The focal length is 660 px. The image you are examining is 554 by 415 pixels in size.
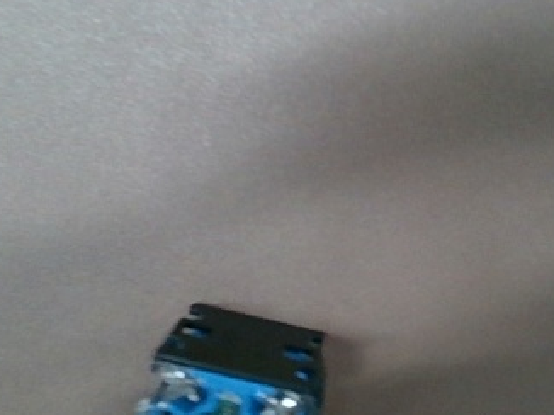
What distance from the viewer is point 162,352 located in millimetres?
130

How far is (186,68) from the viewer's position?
5.63 inches

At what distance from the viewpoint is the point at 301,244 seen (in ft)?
0.484

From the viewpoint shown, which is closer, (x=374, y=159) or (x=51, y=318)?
(x=374, y=159)

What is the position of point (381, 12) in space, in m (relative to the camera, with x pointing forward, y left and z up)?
(0.132, -0.021, 0.039)

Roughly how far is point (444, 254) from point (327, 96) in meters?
0.042

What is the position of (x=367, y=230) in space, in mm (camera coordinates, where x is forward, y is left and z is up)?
(144, -20, -5)

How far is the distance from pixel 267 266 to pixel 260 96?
1.51 inches

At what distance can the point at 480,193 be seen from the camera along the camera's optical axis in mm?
137

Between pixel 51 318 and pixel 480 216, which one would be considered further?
pixel 51 318

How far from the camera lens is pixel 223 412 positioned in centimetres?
12.6

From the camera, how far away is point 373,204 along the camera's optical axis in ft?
0.466

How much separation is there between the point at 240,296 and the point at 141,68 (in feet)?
0.184

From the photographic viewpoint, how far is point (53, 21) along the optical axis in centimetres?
14.7

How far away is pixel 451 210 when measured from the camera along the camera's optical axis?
139mm

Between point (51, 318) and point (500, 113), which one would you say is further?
point (51, 318)

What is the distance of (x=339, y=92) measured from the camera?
13.8cm

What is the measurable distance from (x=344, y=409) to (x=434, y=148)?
0.213 ft

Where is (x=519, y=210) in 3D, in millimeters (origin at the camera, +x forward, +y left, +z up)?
(136, -50, -1)

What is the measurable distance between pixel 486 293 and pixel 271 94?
0.063m

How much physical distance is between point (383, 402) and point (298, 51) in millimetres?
82
